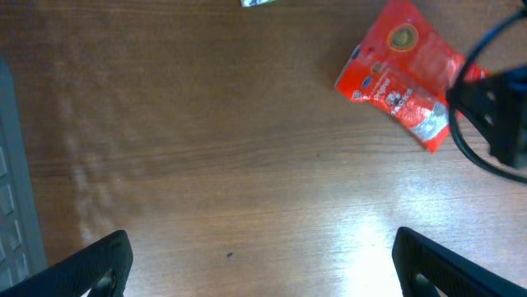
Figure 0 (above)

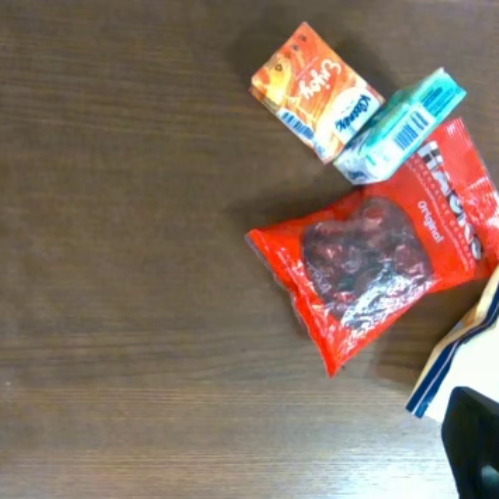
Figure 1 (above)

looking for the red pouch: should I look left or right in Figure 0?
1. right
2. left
1
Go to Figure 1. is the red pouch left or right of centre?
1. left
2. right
2
